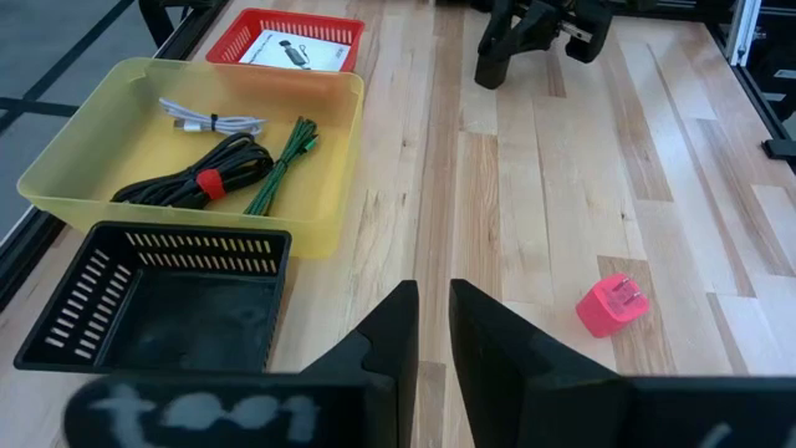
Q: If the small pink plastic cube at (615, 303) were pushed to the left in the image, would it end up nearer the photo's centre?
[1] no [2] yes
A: 2
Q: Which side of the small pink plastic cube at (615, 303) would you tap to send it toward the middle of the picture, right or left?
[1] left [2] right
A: 2
